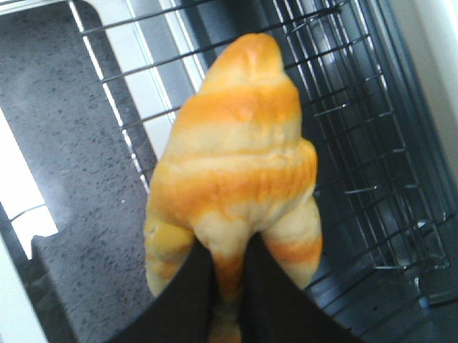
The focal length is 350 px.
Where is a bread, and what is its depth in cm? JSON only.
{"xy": [234, 176], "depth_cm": 10.4}
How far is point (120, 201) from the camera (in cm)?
23.1
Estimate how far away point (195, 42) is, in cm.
23.8
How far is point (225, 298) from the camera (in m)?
0.088
